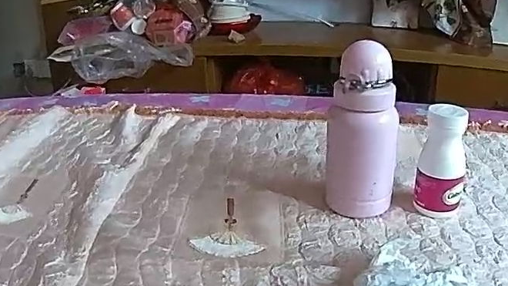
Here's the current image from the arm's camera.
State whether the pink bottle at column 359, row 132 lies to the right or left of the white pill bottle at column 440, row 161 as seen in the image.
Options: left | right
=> left
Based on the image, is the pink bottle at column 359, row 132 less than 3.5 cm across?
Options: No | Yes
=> No
